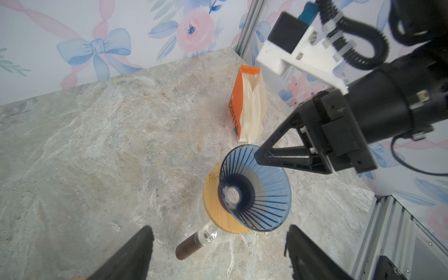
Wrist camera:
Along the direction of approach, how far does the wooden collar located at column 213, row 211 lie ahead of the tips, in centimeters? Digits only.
9.2

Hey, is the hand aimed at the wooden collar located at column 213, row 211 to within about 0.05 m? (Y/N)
N

